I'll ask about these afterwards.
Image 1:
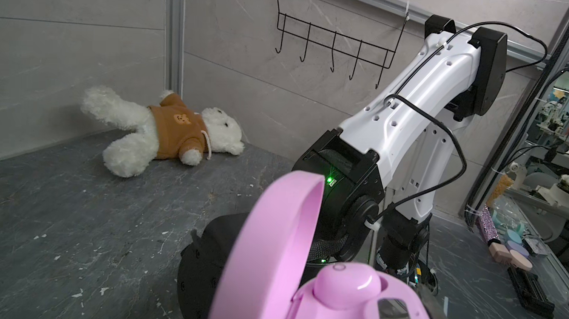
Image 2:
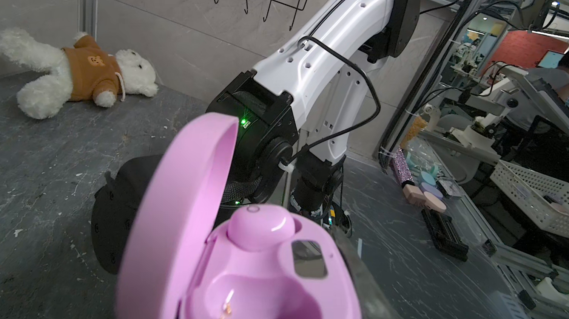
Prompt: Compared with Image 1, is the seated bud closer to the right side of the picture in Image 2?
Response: No

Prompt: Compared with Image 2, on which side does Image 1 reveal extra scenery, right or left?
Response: Left

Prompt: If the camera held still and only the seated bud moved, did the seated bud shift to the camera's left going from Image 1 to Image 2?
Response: Yes

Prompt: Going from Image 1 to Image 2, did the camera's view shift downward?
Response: Yes

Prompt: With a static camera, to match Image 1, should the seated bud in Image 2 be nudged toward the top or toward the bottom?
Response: Toward the bottom

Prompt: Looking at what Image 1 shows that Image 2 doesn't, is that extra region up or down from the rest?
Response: Up

